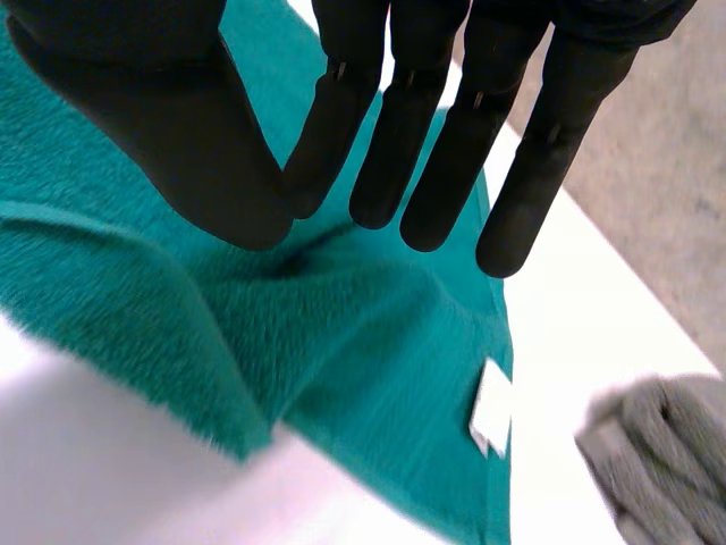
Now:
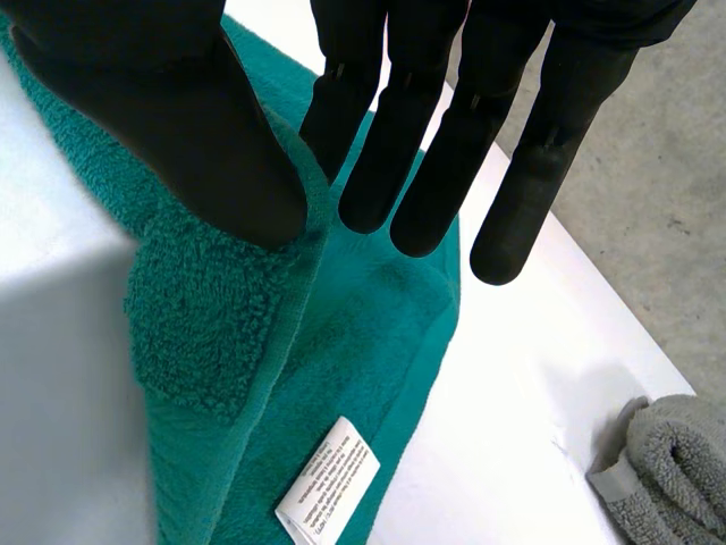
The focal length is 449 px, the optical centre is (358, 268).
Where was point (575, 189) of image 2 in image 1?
[596, 174]
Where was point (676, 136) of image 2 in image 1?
[700, 115]
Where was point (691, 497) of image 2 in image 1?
[681, 457]
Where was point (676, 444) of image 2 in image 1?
[667, 405]
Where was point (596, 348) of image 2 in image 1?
[607, 327]
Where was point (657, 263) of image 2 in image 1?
[685, 250]
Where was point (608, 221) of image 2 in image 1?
[631, 207]
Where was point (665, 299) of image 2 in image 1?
[695, 287]
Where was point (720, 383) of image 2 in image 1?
out of view
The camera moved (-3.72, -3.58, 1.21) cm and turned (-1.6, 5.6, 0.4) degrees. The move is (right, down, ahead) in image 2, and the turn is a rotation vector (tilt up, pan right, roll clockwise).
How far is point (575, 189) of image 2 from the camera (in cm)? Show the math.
Same point in image 1: (596, 174)
Lens distortion: small
With the camera's turn undone = (596, 174) rotated by (1.6, -5.6, -0.4) degrees = (543, 164)
Shift in x = 543 - 575 = -32 px
Pixels from centre = 543 - 358 = 185 px
Depth = (focal length · move right - pixels from centre · move ahead) / shift = (449 · (-3.72) - 185 · 1.21) / (-32) = (-1670.28 - 223.85) / (-32) = -1894.13 / (-32) = 59.2 cm
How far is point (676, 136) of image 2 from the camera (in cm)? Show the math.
Same point in image 1: (700, 115)
Lens distortion: small
With the camera's turn undone = (700, 115) rotated by (1.6, -5.6, -0.4) degrees = (637, 109)
Shift in x = 637 - 676 = -39 px
Pixels from centre = 637 - 358 = 279 px
Depth = (focal length · move right - pixels from centre · move ahead) / shift = (449 · (-3.72) - 279 · 1.21) / (-39) = (-1670.28 - 337.59) / (-39) = -2007.87 / (-39) = 51.5 cm
